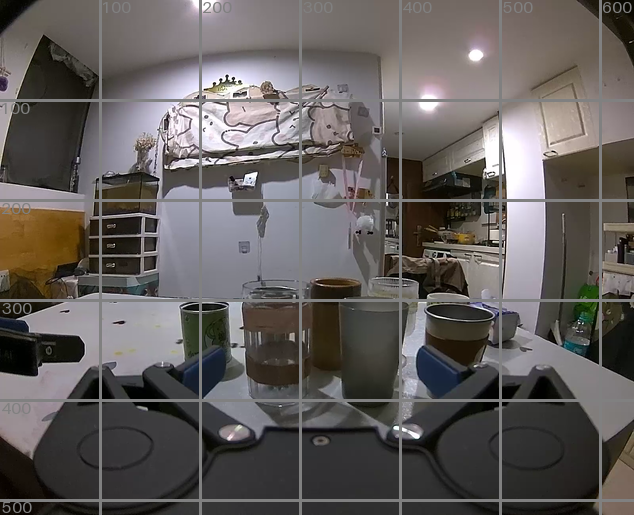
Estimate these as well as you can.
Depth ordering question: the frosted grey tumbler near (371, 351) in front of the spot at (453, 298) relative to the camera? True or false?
True

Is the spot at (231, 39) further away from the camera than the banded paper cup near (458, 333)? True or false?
True

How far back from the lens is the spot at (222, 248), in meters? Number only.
1.345

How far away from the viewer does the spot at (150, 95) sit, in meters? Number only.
1.210

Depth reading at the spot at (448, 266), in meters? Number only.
1.364

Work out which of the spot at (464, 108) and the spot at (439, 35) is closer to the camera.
spot at (439, 35)

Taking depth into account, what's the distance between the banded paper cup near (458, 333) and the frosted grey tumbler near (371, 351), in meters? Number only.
0.089

